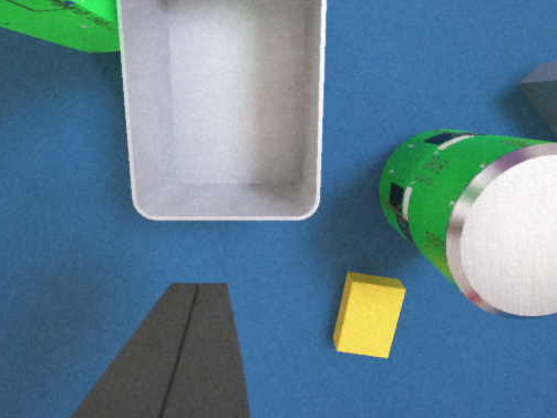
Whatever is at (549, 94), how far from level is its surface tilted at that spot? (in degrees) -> 90
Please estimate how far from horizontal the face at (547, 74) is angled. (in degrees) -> 90
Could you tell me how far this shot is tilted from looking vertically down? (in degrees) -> 14
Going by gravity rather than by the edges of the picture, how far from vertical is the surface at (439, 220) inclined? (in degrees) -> 0
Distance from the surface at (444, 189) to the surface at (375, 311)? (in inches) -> 4.8
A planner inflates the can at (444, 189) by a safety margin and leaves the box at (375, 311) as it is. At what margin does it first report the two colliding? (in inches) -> 1.2
